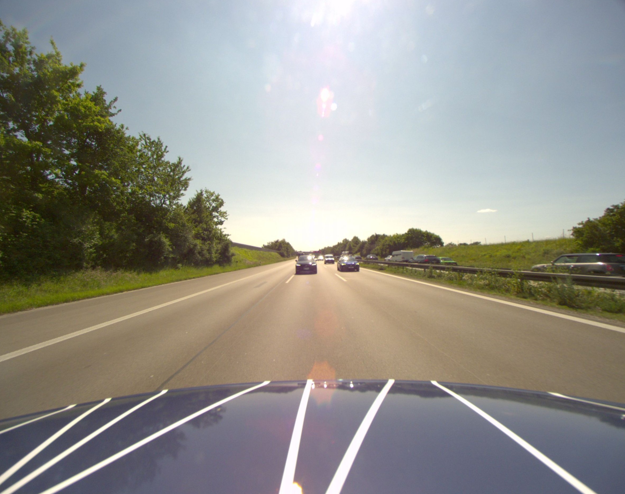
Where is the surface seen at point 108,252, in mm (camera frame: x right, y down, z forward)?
(-14411, 441, 16836)

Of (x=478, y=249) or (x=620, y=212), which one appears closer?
(x=620, y=212)

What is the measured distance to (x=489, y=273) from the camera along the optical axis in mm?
10413

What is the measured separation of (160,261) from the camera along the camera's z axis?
2156cm

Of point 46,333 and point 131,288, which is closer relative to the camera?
point 46,333

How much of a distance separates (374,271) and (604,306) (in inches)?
608

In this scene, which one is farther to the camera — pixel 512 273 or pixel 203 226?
pixel 203 226

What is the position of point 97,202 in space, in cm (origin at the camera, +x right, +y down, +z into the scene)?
(-1635, -333, 1834)

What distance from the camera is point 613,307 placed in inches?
252

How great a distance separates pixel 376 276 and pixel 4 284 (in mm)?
19630

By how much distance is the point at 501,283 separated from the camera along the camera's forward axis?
9633 millimetres

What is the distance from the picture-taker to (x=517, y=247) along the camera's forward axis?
3840 cm

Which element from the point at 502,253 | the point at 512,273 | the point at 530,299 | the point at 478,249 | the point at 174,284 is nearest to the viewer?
the point at 530,299

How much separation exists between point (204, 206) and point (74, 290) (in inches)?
944

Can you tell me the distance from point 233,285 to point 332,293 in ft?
23.7

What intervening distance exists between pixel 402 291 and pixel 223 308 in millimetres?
7337

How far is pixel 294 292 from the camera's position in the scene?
36.5 ft

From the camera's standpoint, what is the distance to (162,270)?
22.3 m

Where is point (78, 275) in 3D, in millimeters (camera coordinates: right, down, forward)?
(-13886, 1722, 14061)

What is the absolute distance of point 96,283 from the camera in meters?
14.1

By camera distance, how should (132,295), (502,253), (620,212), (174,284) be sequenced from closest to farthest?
(132,295) < (174,284) < (620,212) < (502,253)

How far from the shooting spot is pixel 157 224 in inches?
882

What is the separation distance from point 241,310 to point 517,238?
164 feet
